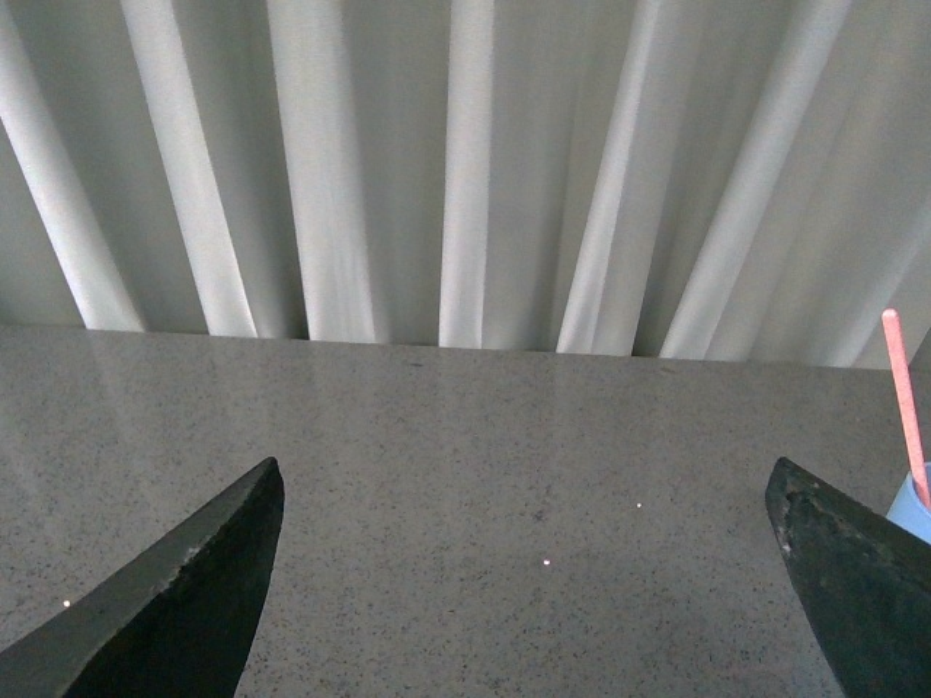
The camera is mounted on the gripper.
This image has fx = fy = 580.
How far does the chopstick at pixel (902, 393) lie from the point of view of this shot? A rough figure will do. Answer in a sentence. The camera's distance to the chopstick at pixel (902, 393) comes out to 30 centimetres.
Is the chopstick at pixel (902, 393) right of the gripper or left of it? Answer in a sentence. With respect to the fingers, the chopstick at pixel (902, 393) is located on the right.
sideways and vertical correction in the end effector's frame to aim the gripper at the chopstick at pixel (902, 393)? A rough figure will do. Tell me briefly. You'd move 22 centimetres to the right and 10 centimetres down.
